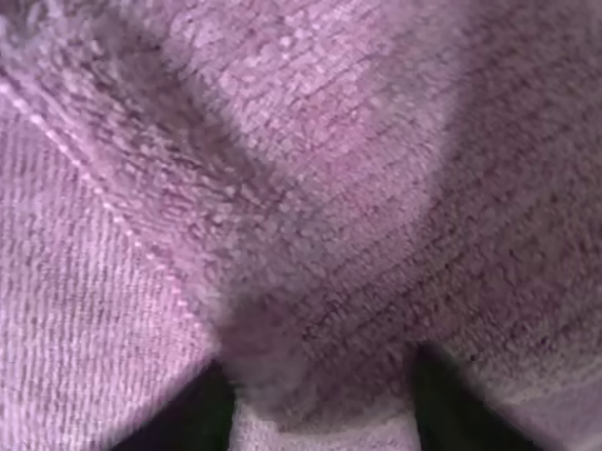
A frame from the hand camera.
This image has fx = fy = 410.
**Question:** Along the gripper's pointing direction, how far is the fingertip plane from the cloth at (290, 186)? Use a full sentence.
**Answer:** Along the tool axis, the cloth at (290, 186) sits beyond the tool tip by 0.018 m.

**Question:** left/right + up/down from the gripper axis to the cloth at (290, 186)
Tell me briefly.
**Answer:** The gripper should go 0.006 m left and 0.040 m up.

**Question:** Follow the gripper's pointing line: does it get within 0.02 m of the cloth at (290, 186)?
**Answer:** nope

